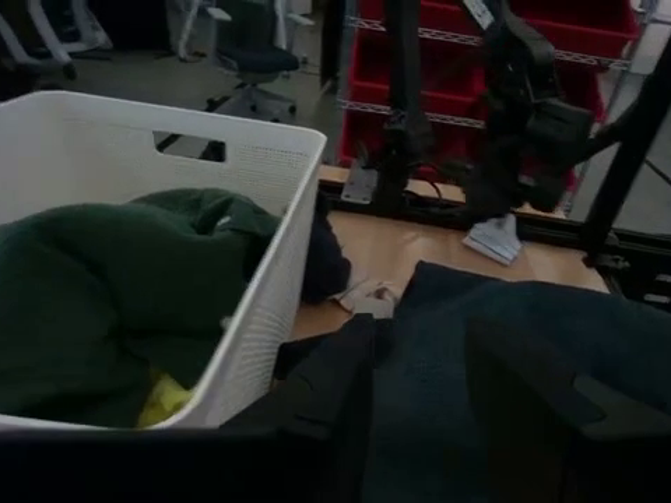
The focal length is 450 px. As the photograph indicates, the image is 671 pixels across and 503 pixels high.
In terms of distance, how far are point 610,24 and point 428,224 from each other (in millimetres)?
1702

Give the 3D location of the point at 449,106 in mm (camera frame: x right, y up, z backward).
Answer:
(520, 656, -2014)

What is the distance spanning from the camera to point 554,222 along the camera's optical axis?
80.6 cm

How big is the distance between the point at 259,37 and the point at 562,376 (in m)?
4.24

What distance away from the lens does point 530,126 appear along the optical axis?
54.1 centimetres

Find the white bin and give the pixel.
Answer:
[257, 266]

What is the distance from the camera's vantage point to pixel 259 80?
12.405 feet

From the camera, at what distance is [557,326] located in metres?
0.28

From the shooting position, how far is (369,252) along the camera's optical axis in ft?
2.30

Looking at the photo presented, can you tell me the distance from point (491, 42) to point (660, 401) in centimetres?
46.8

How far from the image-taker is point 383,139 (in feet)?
2.43

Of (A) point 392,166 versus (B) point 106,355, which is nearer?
(B) point 106,355

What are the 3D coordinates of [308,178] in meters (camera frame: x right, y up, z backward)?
(-0.021, 0.060, -0.373)

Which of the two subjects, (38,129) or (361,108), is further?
(361,108)

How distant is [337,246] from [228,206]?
8.70 inches

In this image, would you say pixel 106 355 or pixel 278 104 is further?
pixel 278 104

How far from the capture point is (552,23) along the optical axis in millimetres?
1799

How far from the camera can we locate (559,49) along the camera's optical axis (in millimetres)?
1856
